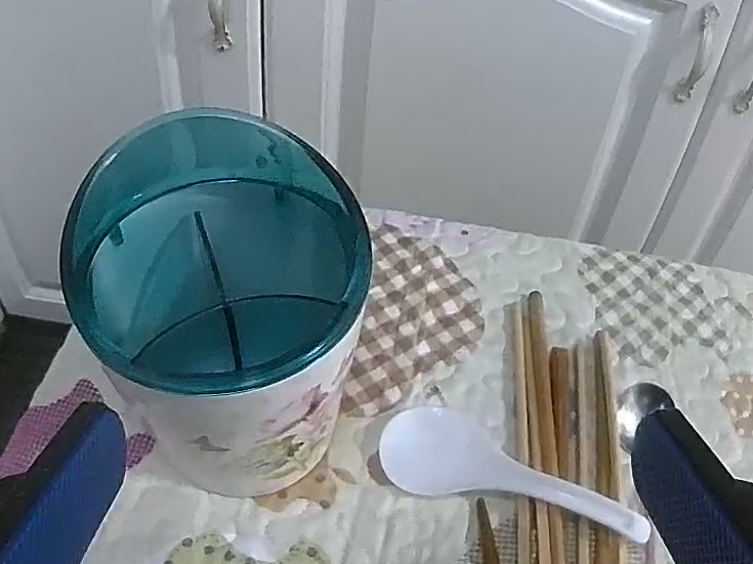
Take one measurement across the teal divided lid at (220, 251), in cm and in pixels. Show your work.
Actual span ≈ 12.0 cm
Opposite edges: (61, 251), (370, 251)
Span in pixels = 370 - 61 = 309 px
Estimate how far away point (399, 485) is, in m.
0.293
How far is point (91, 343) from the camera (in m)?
0.203
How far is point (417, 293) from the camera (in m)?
0.388
